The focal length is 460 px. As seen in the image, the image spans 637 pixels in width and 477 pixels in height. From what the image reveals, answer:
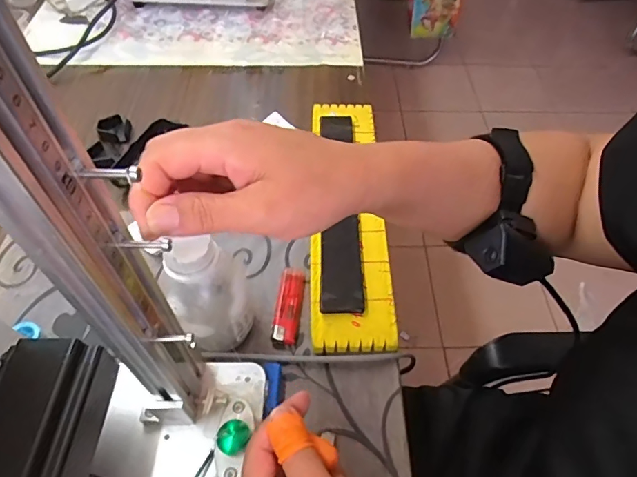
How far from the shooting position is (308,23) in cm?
74.5

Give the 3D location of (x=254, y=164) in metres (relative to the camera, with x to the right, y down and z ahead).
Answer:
(-0.033, -0.038, 0.240)

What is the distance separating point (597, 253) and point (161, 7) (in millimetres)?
750

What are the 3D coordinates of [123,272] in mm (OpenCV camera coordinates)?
(-97, 17, 239)

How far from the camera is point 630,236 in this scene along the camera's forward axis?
11.43 inches

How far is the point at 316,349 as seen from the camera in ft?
1.387

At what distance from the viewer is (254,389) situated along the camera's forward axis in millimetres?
390

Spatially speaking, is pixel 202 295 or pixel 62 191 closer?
pixel 62 191

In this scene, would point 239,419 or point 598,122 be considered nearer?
point 239,419

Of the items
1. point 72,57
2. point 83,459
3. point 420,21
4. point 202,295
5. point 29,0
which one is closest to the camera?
point 83,459

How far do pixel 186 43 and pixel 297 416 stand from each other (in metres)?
0.618

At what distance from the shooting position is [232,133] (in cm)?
24.3

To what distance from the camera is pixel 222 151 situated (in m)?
0.240

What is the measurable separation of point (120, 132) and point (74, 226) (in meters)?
0.443

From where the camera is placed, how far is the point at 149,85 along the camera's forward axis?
65.9 centimetres

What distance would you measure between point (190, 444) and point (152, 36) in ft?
2.037

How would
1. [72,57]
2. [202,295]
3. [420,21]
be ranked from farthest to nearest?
[420,21] → [72,57] → [202,295]

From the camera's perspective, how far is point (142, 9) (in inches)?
30.47

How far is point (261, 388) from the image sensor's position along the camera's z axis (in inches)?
15.35

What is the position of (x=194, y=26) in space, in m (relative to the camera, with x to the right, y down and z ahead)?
(-0.198, -0.341, 0.744)

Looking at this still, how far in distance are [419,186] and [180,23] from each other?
2.074 ft

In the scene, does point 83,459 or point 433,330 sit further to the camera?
point 433,330

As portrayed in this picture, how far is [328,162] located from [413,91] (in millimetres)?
1483
